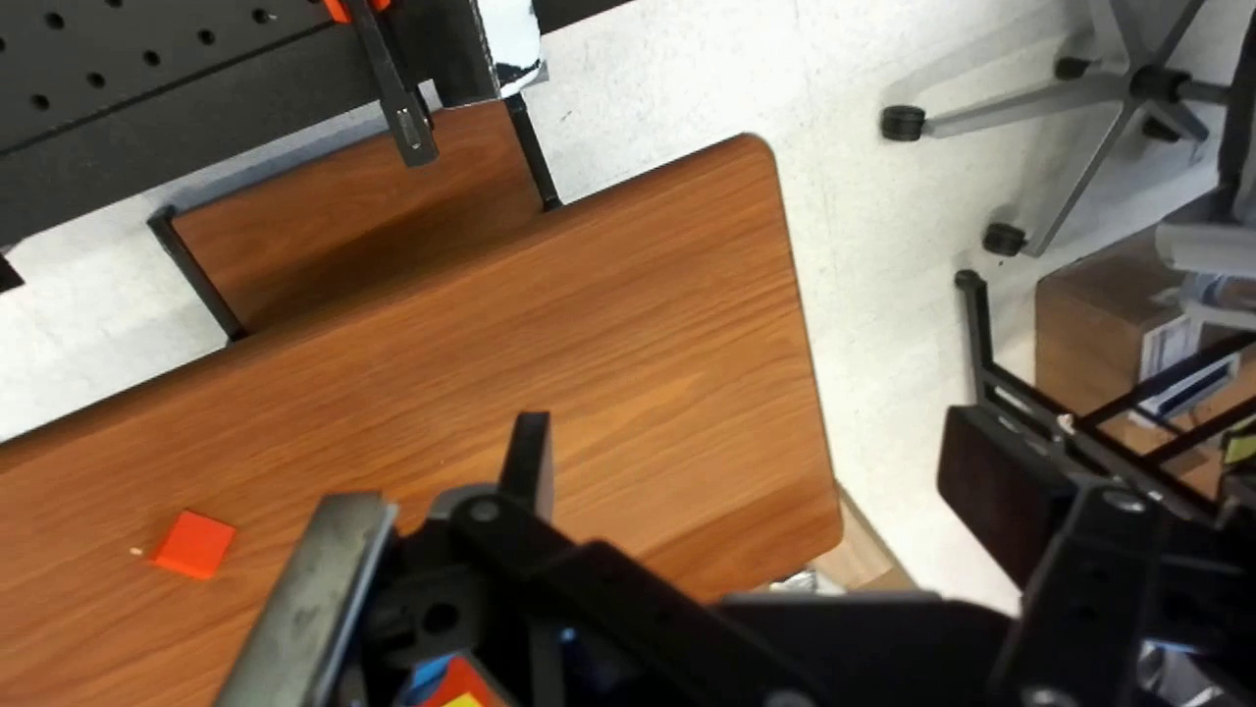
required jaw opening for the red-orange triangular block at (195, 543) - 30 mm
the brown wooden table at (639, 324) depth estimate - 412 mm
